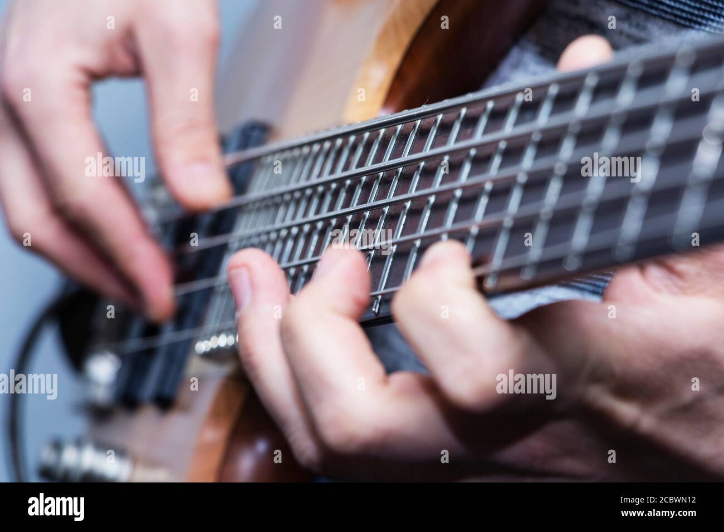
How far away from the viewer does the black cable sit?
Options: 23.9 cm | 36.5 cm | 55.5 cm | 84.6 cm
36.5 cm
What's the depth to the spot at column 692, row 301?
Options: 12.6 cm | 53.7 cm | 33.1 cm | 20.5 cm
20.5 cm
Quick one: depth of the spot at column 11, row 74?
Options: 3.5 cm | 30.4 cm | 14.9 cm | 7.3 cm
30.4 cm
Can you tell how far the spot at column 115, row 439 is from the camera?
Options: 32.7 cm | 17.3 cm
32.7 cm
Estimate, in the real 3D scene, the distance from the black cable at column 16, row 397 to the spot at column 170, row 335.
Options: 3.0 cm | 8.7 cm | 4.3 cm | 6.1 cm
8.7 cm
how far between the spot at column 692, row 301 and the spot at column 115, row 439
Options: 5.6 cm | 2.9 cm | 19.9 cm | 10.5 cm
19.9 cm
